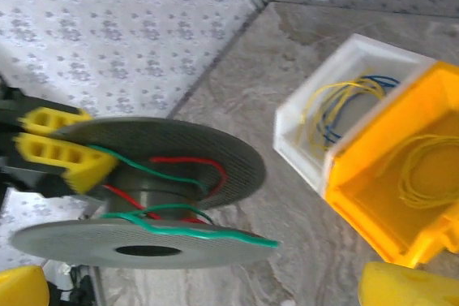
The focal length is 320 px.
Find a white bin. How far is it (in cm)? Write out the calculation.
Location: (362, 53)
Endpoints: (290, 164), (389, 45)
Apparent span = √((389 − 290)² + (164 − 45)²) = 155 px
Real span ≈ 18.4 cm
Depth = focal length × real span / apparent span = 320 × 18.4 / 155 = 38.0 cm
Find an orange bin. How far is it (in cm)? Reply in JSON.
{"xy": [407, 235], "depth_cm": 32.5}
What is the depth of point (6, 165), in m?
0.199
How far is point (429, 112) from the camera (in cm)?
34.6
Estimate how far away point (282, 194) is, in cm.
46.2
